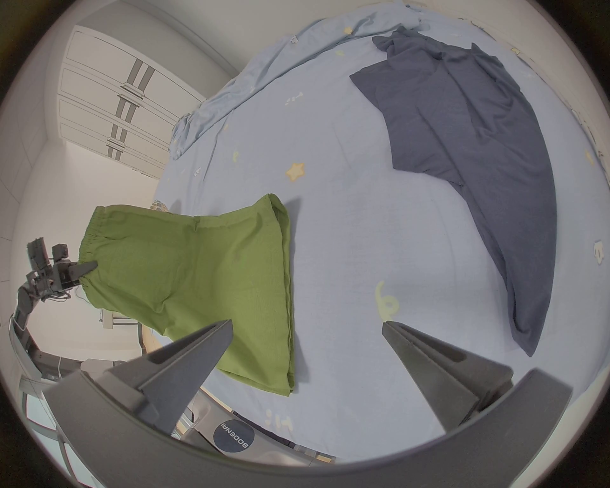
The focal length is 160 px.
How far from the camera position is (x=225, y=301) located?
0.829ft

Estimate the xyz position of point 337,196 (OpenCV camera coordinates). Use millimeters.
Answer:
(42, -62, 205)

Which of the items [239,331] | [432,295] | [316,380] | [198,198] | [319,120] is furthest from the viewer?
[198,198]

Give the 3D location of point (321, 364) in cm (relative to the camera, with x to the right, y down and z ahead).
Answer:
(1.9, 14.1, 16.7)

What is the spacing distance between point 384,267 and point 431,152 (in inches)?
5.68

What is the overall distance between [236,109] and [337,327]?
73.7cm

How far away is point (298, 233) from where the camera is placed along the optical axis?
0.732 feet

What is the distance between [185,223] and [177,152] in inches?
31.23

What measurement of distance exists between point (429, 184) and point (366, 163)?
3.29 inches

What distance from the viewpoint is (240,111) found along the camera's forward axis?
0.45 metres

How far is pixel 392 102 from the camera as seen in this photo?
0.18 metres

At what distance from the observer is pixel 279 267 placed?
8.44 inches

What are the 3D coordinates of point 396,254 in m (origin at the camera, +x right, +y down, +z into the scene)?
(0.094, 0.010, 0.157)

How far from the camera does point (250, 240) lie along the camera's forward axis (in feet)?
0.83

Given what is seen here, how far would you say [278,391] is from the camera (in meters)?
0.17

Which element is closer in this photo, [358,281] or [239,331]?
[358,281]

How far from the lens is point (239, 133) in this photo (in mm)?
396

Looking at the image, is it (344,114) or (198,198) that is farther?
(198,198)

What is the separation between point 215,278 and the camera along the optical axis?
281mm

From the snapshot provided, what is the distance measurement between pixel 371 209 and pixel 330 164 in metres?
0.10

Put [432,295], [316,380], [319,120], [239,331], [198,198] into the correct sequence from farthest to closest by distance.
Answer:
1. [198,198]
2. [319,120]
3. [239,331]
4. [316,380]
5. [432,295]

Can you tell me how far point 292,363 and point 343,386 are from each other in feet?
0.22

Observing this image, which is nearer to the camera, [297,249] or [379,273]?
[379,273]
